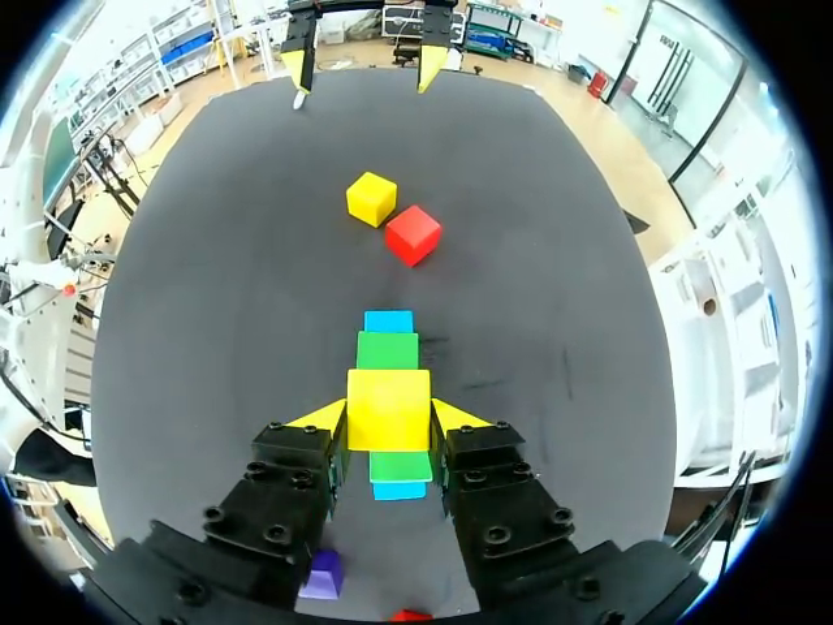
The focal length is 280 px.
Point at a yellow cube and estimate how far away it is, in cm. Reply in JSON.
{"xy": [371, 195], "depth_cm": 20.7}
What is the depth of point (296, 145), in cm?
27.2
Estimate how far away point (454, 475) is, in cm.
6.6
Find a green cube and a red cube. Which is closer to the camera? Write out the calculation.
Green cube: pixel (383, 350), depth: about 13.2 cm
Red cube: pixel (411, 233), depth: about 19.5 cm
Compare the depths: 13.2 < 19.5
Answer: green cube
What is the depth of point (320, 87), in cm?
33.4
